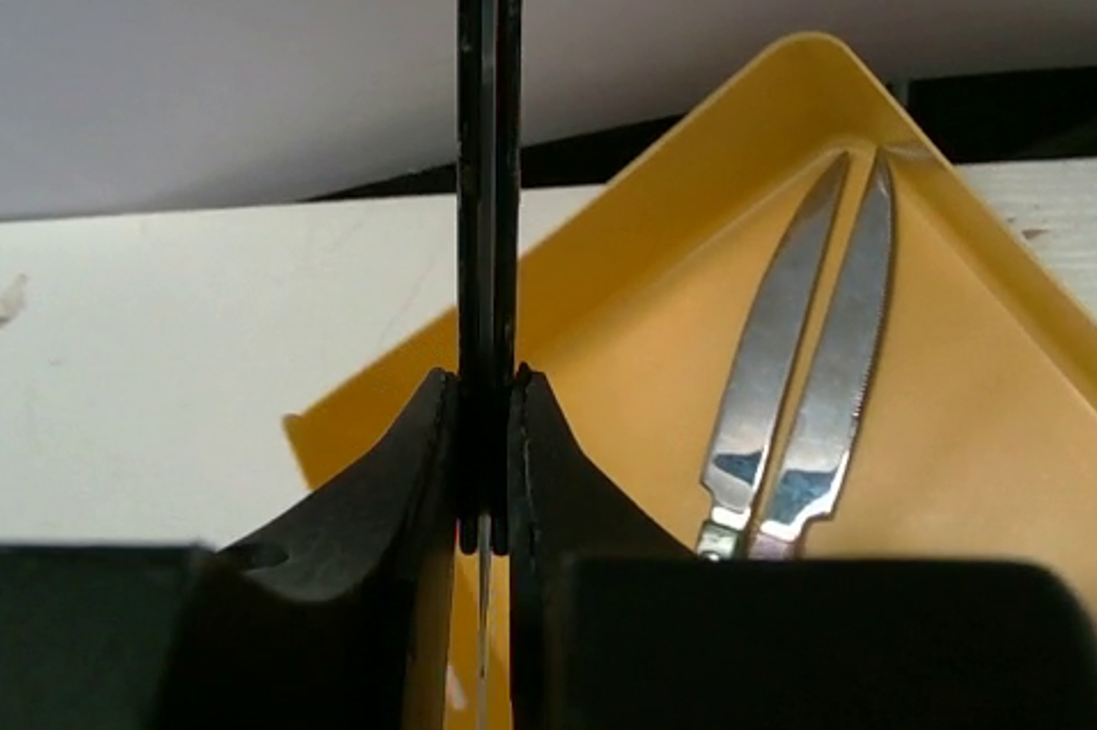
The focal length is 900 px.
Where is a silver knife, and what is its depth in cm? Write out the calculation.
Pixel: (806, 487)
Endpoints: (813, 355), (870, 374)
Span in pixels = √((870 − 813)² + (374 − 355)²) = 60 px
Physical span ≈ 1.7 cm
Distance = focal length × physical span ÷ span in pixels = 900 × 1.7 ÷ 60 = 25.5 cm
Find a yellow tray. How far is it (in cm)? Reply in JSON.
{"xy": [1020, 439], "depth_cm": 23.9}
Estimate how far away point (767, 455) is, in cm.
26.9
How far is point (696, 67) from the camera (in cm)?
30.5
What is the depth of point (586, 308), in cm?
30.2
